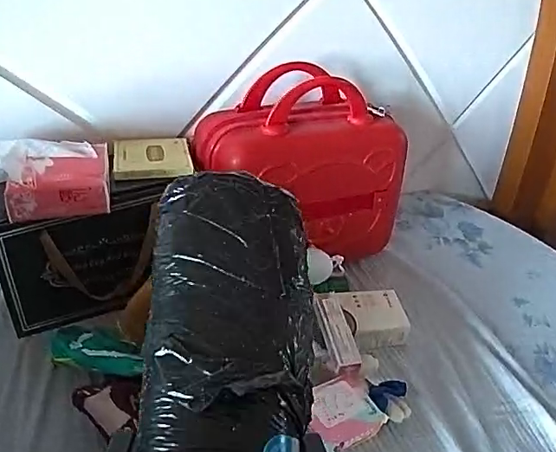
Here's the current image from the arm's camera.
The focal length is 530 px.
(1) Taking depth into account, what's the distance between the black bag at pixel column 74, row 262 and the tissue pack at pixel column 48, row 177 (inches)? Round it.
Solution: roughly 5in
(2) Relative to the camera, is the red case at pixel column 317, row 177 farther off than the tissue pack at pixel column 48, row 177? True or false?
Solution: true
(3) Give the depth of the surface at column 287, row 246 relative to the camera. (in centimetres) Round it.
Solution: roughly 13cm
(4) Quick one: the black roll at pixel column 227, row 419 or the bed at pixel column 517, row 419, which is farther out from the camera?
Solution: the bed
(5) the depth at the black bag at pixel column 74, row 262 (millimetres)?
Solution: roughly 623mm
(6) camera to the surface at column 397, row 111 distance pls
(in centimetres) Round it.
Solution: roughly 94cm
